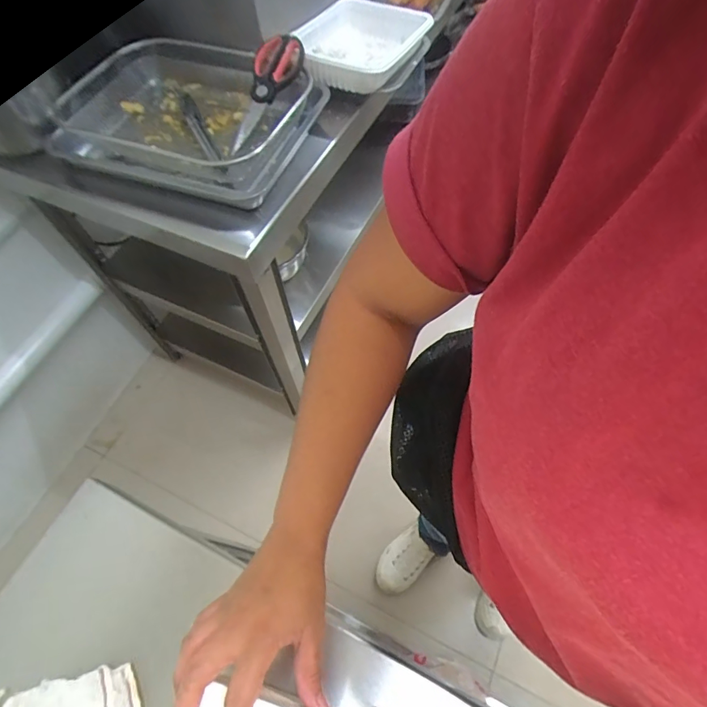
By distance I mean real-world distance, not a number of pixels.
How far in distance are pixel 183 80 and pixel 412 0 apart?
1.608ft

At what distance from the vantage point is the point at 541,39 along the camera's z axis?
0.143 metres

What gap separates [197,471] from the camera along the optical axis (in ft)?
4.273

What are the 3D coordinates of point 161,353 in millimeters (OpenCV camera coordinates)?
(-622, -1, 1369)

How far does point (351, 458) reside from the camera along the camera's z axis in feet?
1.109

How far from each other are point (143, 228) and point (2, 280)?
56.1 cm

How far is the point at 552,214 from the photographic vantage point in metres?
0.158

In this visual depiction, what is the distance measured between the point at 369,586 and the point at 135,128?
111.2cm

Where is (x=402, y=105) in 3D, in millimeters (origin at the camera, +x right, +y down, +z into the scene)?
(132, -672, 1145)

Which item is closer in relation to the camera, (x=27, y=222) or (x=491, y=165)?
(x=491, y=165)

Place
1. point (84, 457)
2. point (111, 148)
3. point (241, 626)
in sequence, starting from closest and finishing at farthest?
1. point (241, 626)
2. point (111, 148)
3. point (84, 457)

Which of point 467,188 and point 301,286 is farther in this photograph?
point 301,286

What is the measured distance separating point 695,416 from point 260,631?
0.286 m

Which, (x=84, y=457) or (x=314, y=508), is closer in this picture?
(x=314, y=508)

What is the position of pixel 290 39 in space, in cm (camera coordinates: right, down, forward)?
(-10.5, -52.2, 70.5)

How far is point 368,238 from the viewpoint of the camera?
30.4cm

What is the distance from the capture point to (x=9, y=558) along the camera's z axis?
3.657ft

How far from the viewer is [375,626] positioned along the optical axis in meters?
1.009

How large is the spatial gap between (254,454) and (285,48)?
1.030m

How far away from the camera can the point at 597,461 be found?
15.7 centimetres

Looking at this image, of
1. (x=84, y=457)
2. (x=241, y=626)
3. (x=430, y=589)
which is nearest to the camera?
(x=241, y=626)

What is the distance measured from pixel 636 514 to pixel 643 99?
0.456 ft

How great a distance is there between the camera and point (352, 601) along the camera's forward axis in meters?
1.029
